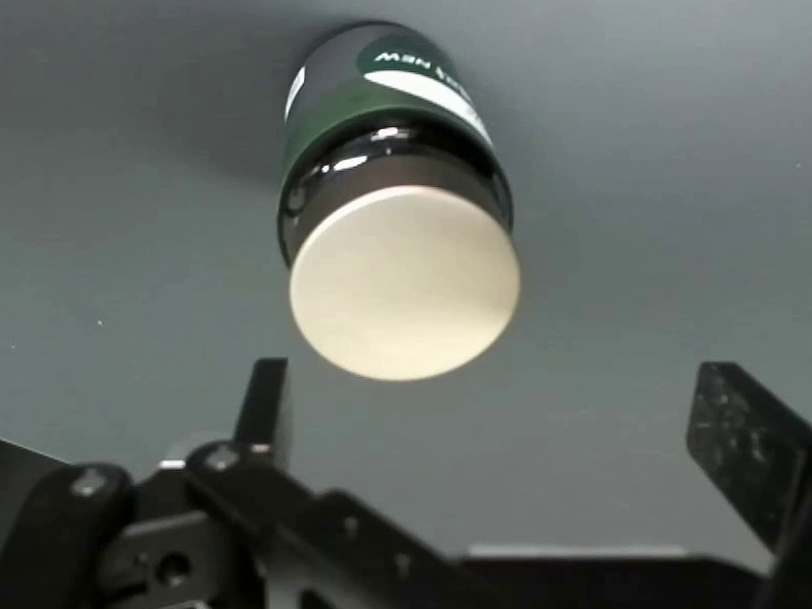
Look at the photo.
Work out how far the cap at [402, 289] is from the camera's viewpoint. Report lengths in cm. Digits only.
17.5
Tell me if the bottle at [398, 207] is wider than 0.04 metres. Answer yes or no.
Yes
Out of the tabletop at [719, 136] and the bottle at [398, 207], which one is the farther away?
tabletop
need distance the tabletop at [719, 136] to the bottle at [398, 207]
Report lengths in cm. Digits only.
18.3
